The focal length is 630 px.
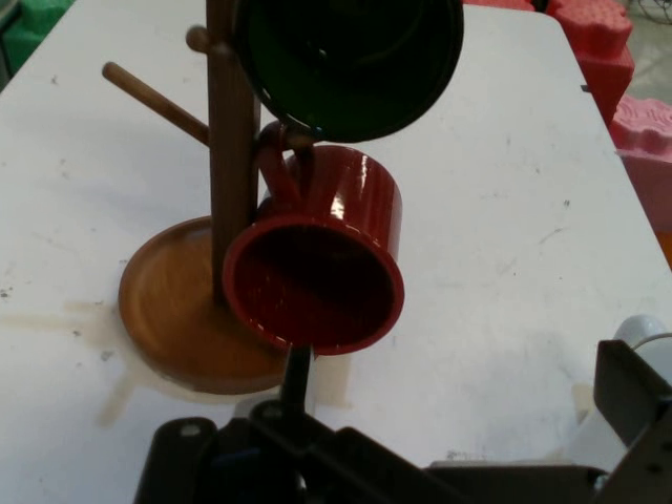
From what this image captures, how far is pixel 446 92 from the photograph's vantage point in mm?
680

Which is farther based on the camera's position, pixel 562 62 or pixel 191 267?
pixel 562 62

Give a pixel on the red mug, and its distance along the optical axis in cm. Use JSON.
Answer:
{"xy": [320, 264], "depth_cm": 43.4}

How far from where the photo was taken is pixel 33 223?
48.2cm

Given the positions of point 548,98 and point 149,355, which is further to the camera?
point 548,98

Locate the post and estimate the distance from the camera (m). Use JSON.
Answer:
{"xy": [231, 158], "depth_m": 0.331}

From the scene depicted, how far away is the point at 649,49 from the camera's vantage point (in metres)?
2.071

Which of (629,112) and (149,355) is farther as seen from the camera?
(629,112)

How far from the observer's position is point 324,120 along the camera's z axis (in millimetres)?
283

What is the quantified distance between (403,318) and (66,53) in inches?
18.31

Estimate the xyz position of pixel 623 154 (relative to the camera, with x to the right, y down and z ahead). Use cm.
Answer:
(47.4, -16.1, 106.0)

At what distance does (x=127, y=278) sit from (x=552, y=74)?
54.0 cm

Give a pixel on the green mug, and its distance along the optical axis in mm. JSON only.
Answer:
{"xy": [351, 64], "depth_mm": 330}

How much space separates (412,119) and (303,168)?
0.307 feet

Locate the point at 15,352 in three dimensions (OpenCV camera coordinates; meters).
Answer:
(-0.200, 0.063, 0.400)

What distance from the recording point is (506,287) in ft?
1.574

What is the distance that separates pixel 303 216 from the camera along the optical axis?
315 mm

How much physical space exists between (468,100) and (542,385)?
0.357 meters

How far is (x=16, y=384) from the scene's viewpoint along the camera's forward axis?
1.258ft

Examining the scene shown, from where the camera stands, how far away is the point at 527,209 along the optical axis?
549 millimetres
